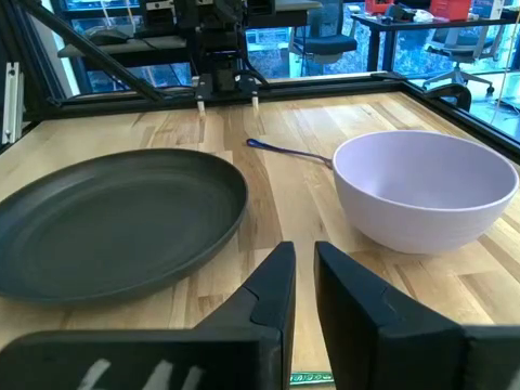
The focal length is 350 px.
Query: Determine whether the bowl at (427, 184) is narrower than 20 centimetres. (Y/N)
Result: Y
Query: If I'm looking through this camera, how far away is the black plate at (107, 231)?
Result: Somewhere near 34.9 centimetres.
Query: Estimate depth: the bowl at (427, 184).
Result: 36.0 centimetres or so.
